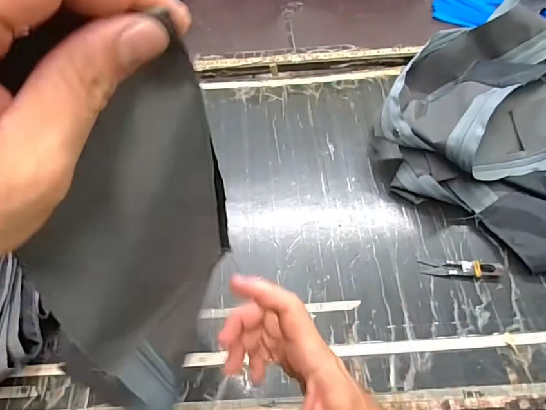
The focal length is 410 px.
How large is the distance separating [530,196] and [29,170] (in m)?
0.648

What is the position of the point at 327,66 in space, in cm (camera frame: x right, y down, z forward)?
(10.2, -26.9, 81.4)

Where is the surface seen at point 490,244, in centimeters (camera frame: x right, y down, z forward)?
(29.9, 5.4, 59.7)

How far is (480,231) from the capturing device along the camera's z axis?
60.5 cm

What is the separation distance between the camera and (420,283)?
56.9 cm

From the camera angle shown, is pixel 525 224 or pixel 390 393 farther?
pixel 525 224

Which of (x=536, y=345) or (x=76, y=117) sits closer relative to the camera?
(x=76, y=117)

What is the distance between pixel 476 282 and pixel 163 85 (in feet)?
1.751

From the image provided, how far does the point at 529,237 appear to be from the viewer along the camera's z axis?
0.575 m

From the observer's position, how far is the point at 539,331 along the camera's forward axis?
529mm

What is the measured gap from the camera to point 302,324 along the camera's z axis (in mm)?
309

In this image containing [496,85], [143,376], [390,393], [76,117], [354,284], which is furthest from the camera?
[496,85]

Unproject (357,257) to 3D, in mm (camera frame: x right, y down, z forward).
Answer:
(116, 73, 588)

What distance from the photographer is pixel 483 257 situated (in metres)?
0.588

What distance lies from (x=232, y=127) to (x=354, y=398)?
52.9 cm

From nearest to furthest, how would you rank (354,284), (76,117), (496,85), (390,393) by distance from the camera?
(76,117), (390,393), (354,284), (496,85)

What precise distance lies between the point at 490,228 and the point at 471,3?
1.826ft

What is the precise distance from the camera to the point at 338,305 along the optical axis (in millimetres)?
551

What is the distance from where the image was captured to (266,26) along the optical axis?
87.4 cm

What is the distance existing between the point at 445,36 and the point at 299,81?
0.260m

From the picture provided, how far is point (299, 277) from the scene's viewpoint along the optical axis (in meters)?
0.573

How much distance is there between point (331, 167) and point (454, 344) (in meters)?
0.308
